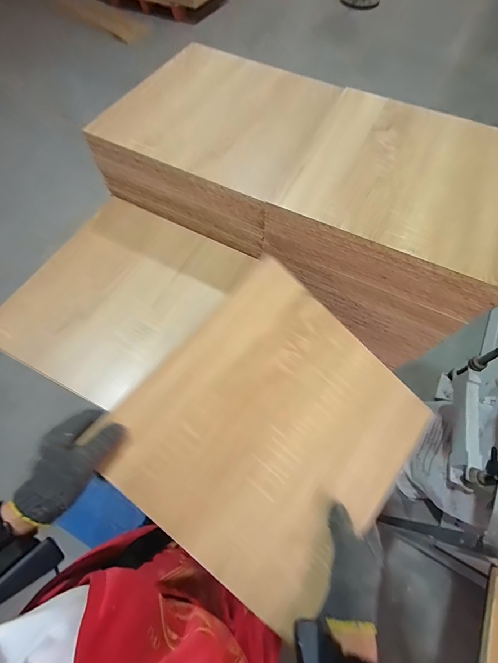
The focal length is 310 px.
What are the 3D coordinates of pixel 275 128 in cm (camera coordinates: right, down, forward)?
(4.8, -36.9, 56.7)

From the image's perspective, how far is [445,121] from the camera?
1.894ft

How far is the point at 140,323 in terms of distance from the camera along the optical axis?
0.55 metres

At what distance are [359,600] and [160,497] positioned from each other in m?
0.27

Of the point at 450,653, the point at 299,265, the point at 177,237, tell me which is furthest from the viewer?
the point at 450,653

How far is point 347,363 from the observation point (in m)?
0.47

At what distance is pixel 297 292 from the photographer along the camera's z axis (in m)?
0.47

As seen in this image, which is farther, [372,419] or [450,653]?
[450,653]

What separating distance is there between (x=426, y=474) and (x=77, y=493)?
1228mm

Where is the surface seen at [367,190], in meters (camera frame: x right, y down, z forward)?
(0.187, -0.224, 0.495)

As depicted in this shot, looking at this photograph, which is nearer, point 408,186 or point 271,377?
point 271,377

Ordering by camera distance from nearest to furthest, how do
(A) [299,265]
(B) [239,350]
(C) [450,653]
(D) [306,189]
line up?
(B) [239,350] → (D) [306,189] → (A) [299,265] → (C) [450,653]

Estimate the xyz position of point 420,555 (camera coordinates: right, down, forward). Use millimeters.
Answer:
(669, 873, 1217)

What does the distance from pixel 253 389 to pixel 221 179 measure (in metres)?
0.34

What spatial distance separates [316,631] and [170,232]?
25.71 inches

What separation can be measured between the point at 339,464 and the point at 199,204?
0.49 m

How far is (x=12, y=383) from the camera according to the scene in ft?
5.59

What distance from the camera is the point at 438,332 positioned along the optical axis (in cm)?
54.5

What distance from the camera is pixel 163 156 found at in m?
0.53

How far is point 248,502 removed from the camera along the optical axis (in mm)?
409

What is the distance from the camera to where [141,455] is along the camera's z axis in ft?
1.24

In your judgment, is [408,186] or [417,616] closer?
[408,186]

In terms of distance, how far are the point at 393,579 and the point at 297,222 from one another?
4.804 feet
